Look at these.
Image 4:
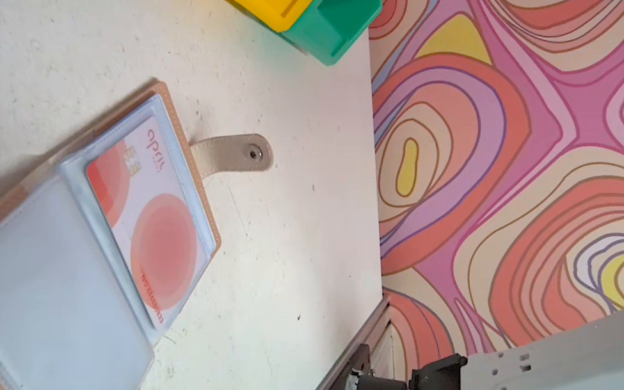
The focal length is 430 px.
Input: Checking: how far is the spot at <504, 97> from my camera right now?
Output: Approximately 743 millimeters.
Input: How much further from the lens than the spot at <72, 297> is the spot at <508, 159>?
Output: Approximately 595 millimeters.
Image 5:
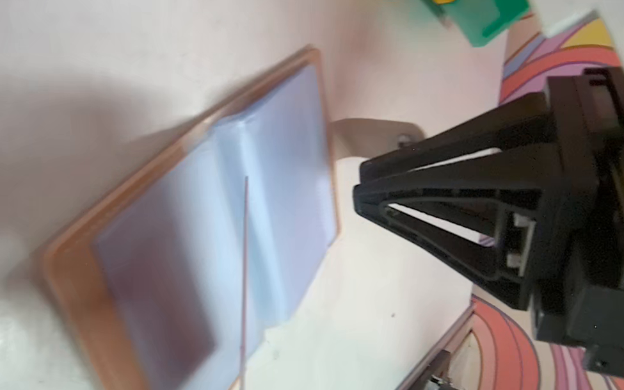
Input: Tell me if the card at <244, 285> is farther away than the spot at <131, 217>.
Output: Yes.
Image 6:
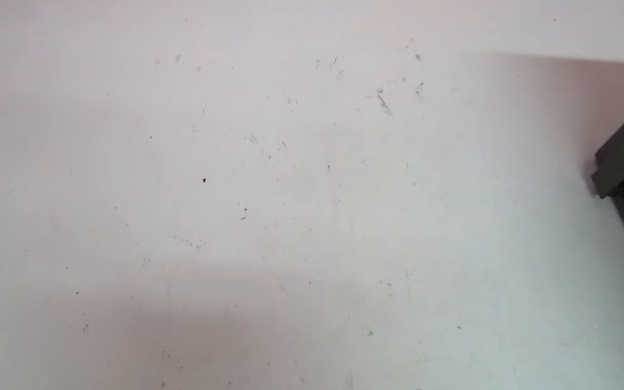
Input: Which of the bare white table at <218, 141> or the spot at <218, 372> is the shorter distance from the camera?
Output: The spot at <218, 372>.
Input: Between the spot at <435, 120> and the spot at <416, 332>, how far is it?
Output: Approximately 127 millimeters.
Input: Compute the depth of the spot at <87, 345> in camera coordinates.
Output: Approximately 177 millimeters.
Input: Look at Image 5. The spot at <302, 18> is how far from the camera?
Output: Approximately 198 millimeters.
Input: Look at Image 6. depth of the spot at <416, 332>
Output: Approximately 205 millimeters.
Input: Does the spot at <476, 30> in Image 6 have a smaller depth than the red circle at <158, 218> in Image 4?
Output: No.
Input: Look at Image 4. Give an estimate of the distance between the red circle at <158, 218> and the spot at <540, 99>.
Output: Approximately 686 millimeters.
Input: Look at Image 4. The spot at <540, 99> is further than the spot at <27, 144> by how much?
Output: Approximately 581 millimeters.
